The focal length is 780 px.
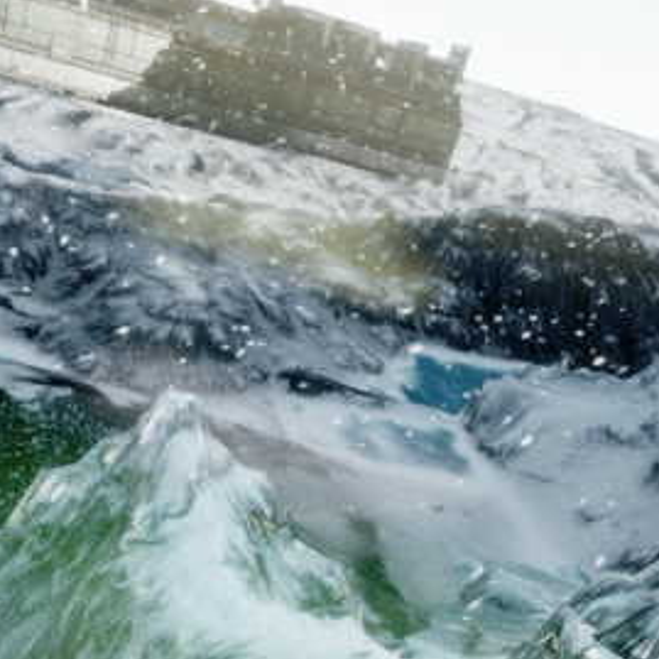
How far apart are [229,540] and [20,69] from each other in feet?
90.7

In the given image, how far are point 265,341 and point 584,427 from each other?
5.05 meters

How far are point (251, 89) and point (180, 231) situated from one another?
1579 centimetres

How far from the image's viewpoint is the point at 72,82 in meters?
26.7

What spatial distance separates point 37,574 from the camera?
2.48 metres

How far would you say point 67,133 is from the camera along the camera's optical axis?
23.0 metres

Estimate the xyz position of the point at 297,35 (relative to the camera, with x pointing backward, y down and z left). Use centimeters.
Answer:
(-2954, -1113, 127)

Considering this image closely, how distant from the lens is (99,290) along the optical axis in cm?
1192

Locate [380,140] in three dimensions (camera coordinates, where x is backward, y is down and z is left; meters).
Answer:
(-29.69, -7.14, -1.87)

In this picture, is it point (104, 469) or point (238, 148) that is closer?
point (104, 469)

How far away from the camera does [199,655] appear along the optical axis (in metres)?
2.01

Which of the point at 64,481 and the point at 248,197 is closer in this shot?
the point at 64,481

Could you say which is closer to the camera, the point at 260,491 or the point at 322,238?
the point at 260,491

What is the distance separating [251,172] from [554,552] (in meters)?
17.2

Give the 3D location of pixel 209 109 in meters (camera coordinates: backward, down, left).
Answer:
(-28.00, -7.97, 4.38)

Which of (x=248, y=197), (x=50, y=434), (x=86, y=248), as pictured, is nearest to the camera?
(x=50, y=434)

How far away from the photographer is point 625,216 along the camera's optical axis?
1509 inches

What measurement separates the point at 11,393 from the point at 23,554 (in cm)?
473

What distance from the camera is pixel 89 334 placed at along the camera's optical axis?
10.8m

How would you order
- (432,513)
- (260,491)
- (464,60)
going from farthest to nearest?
1. (464,60)
2. (432,513)
3. (260,491)

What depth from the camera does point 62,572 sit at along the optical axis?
8.02ft

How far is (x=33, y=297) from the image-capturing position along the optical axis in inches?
446

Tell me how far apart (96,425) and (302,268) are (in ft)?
28.9
